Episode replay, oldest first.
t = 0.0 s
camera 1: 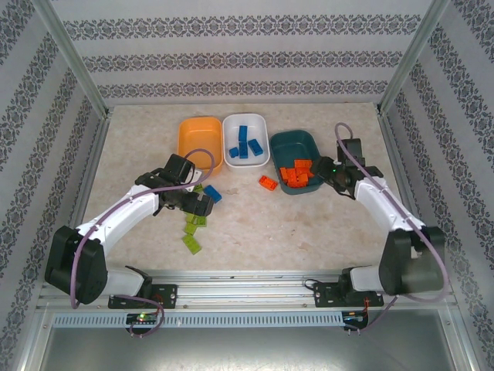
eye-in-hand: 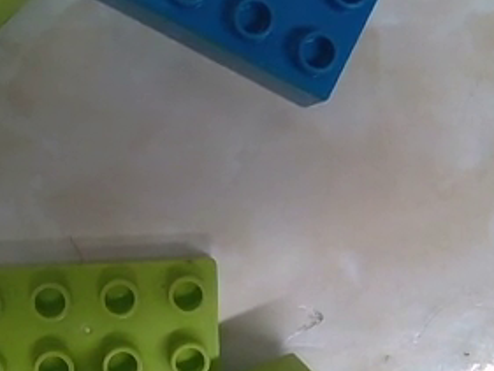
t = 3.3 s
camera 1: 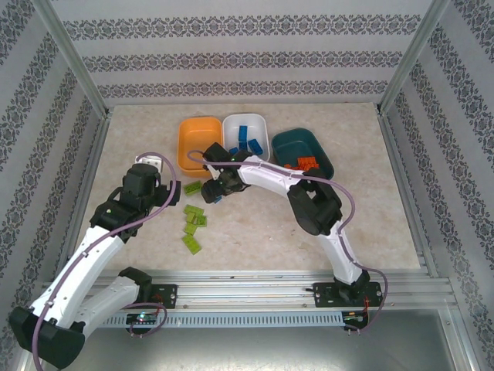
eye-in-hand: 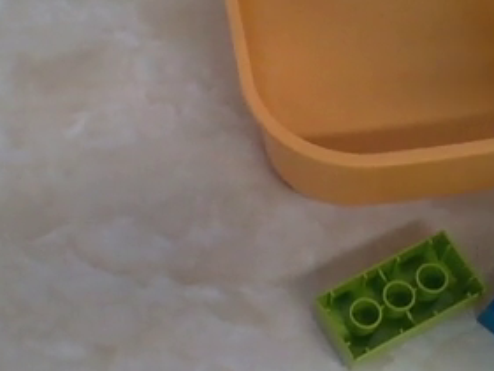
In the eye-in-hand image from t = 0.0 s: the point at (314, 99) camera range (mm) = 164
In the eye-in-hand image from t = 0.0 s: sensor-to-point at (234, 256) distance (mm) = 177
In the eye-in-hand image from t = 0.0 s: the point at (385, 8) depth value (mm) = 183
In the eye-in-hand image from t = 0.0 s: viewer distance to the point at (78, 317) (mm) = 160
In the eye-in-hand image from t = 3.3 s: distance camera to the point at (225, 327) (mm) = 309
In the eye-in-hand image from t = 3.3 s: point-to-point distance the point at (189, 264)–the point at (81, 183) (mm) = 72
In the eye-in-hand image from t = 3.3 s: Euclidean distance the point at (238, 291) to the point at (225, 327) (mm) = 18
